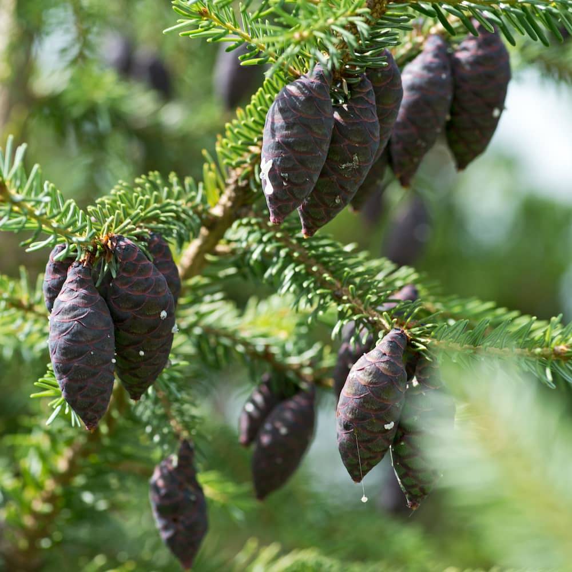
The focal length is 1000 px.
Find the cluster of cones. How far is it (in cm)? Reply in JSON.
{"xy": [378, 126], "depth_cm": 22.9}
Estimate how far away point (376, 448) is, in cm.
21.9
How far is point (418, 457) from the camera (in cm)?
22.3
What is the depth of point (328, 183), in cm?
22.6
